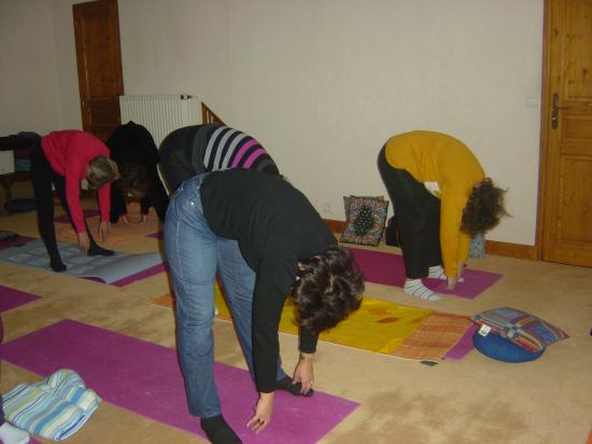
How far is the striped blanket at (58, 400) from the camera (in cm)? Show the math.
Edges: (20, 429), (79, 374)
True span ≈ 29.4 cm
Apparent span = √((79 − 20)² + (429 − 374)²) = 81 px
Focal length ≈ 600 px
Distance from the camera = focal length × true span ÷ apparent span = 600 × 29.4 ÷ 81 = 217.8 cm
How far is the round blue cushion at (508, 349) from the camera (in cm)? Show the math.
Edges: (473, 335), (538, 358)
True span ≈ 28.7 cm
Apparent span = √((538 − 473)² + (358 − 335)²) = 69 px
Distance from the camera = focal length × true span ÷ apparent span = 600 × 28.7 ÷ 69 = 249.6 cm
